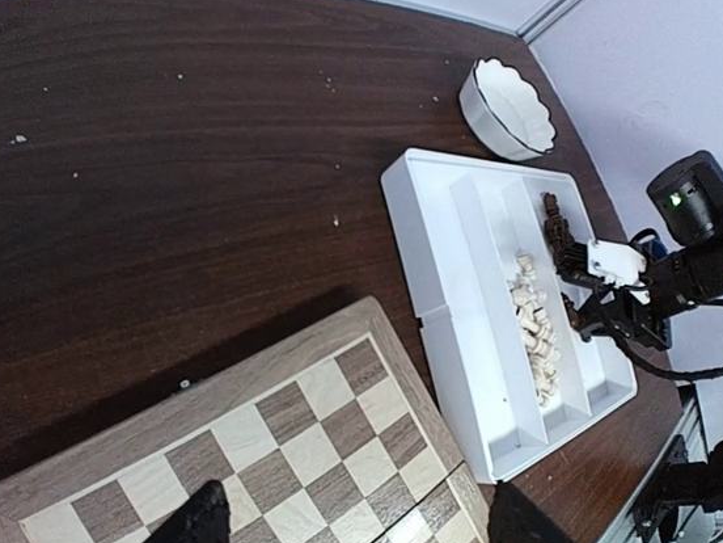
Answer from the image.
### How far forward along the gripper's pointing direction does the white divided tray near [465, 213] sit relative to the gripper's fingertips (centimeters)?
33.3 cm

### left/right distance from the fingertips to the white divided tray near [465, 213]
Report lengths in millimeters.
99 mm to the right

